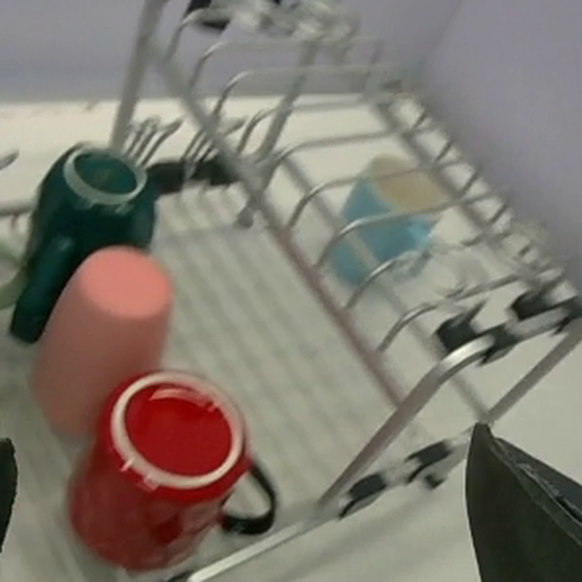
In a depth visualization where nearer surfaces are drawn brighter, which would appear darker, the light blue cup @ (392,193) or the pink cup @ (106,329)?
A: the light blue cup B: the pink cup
A
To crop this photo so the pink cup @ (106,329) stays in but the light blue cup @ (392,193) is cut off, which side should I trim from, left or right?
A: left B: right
B
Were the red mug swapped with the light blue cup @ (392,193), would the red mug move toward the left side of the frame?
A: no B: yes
A
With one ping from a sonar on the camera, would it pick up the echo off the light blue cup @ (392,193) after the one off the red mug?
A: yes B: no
A
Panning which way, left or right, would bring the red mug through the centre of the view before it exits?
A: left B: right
A
